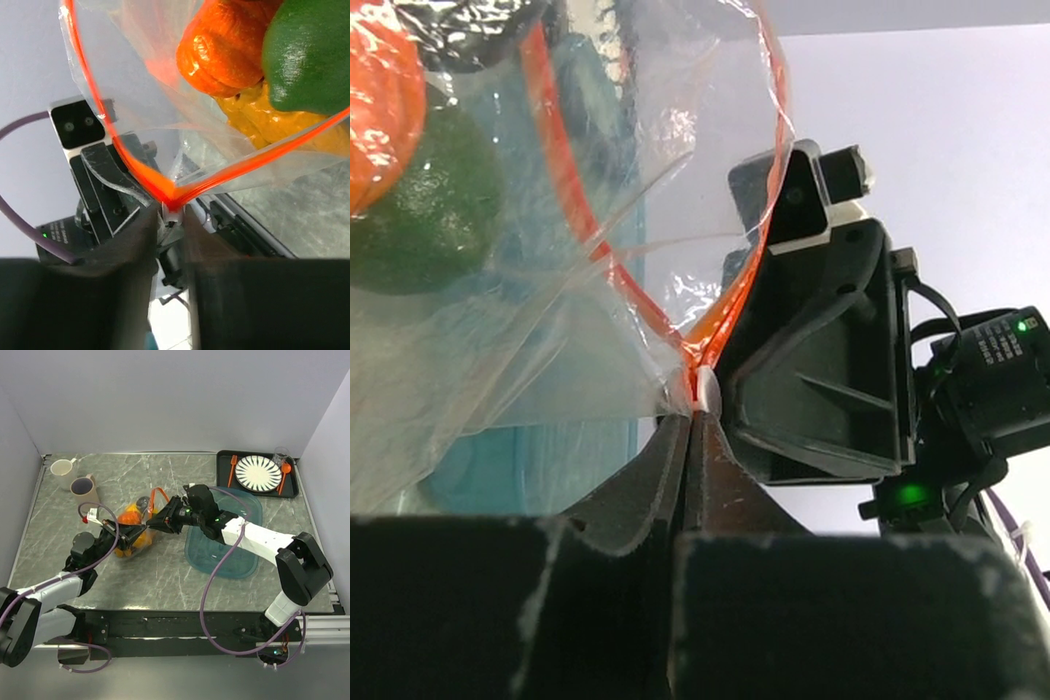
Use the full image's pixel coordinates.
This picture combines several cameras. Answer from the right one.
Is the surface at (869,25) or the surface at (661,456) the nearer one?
The surface at (661,456).
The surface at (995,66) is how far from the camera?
Depth: 77.4 centimeters.
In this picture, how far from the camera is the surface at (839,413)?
The depth is 19.9 centimeters.
